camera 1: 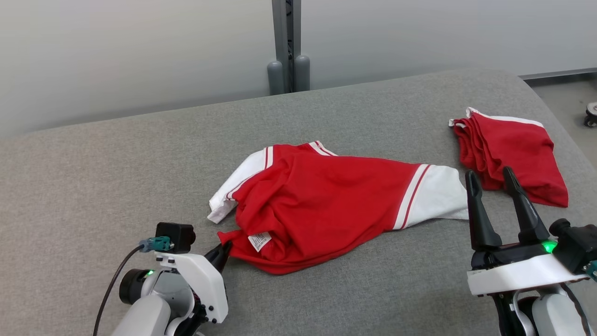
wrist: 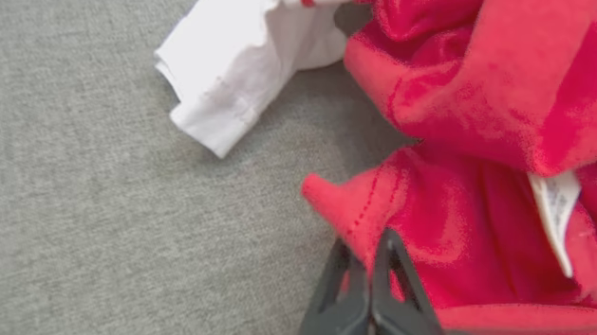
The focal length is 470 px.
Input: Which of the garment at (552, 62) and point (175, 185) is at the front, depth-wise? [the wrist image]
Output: The garment at (552, 62)
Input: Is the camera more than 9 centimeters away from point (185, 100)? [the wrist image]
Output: Yes
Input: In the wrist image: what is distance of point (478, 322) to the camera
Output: 10.3 centimeters
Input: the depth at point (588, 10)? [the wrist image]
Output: 8.1 centimeters
